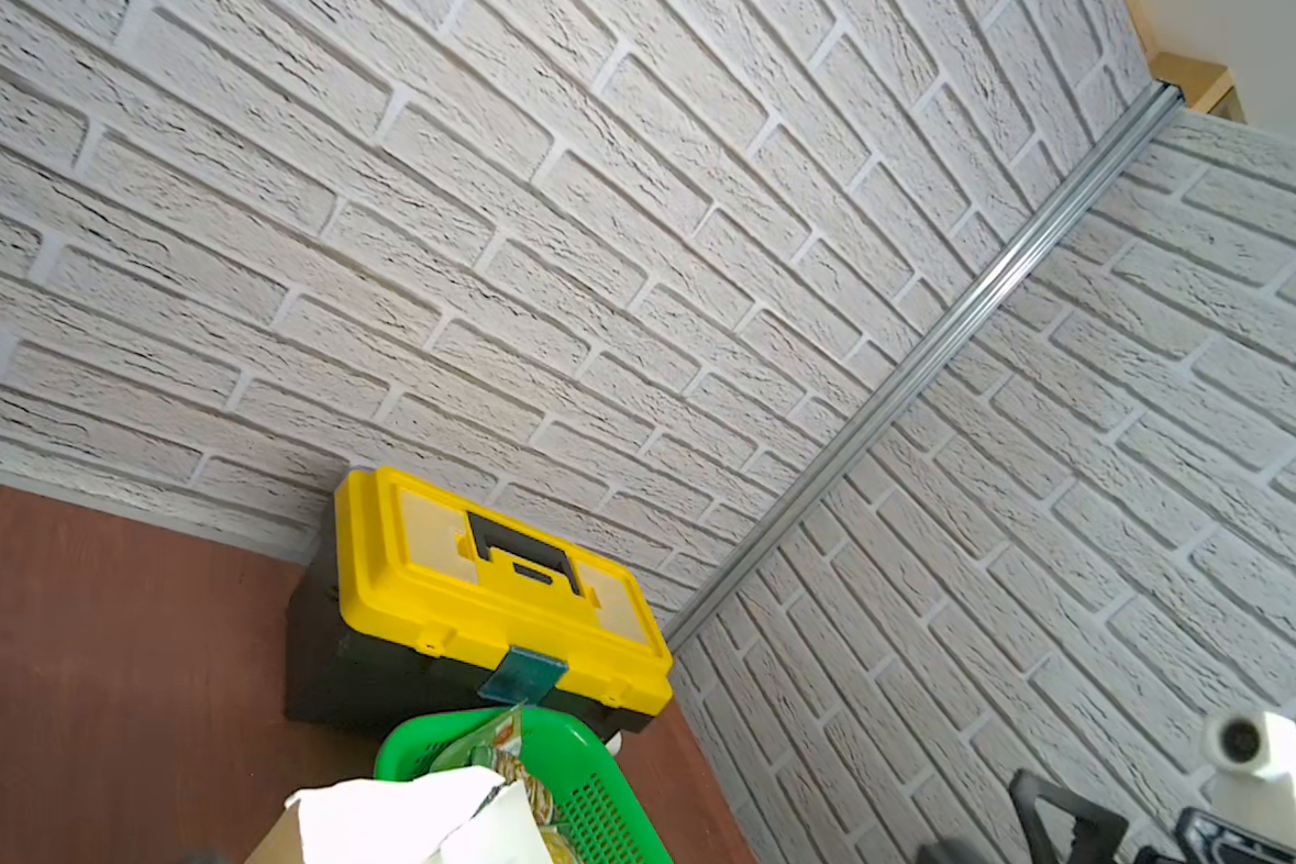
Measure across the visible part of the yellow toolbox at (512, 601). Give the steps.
True span ≈ 34.9 cm
Edges: (291, 597), (646, 604)
Span in pixels = √((646 - 291)² + (604 - 597)²) = 355 px
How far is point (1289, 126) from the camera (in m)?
0.774
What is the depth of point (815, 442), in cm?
102.8
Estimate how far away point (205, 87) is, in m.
0.568
